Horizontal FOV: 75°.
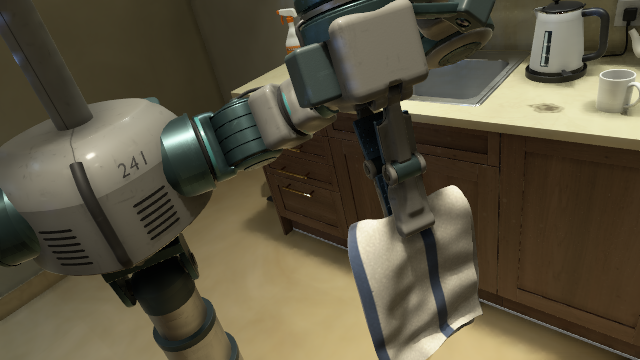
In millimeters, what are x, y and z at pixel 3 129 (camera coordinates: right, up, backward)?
(-1645, 262, -2178)

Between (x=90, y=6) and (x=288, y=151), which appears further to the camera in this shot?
(x=90, y=6)

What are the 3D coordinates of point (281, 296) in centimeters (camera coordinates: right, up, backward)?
(-18.9, -57.2, -205.8)

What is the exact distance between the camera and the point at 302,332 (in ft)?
6.07

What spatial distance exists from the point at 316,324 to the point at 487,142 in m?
1.09

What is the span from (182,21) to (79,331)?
1974 millimetres

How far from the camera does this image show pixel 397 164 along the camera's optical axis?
0.27m

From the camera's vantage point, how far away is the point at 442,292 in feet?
1.04

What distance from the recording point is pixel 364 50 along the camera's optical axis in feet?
0.78

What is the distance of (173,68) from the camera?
2.82 meters

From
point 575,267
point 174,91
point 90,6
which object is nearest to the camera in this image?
point 575,267

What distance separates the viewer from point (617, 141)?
1033 mm

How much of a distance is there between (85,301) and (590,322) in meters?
2.41

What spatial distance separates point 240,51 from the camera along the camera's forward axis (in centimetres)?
275.6

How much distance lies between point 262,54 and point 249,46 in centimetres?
11.5

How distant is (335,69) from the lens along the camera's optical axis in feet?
0.83

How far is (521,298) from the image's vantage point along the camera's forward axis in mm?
1556

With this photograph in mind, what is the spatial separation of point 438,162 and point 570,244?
48.1cm

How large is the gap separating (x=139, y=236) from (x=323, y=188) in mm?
1419

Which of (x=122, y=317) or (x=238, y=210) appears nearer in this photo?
(x=122, y=317)

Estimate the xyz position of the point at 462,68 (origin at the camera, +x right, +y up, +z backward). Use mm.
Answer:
(584, 457, -1717)

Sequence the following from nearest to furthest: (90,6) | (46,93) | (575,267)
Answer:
(46,93), (575,267), (90,6)

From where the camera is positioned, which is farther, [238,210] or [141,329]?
[238,210]
